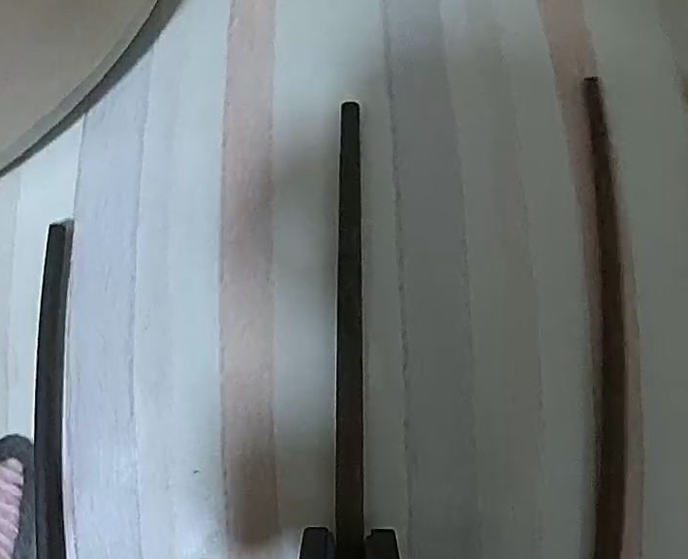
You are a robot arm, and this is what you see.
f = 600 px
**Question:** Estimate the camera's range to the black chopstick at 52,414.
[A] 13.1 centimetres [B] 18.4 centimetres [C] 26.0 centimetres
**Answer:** [A]

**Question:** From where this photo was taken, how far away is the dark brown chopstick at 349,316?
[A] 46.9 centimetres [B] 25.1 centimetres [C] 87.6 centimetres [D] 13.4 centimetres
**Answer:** [D]

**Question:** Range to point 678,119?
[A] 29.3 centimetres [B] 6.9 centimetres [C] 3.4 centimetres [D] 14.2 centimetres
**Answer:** [D]

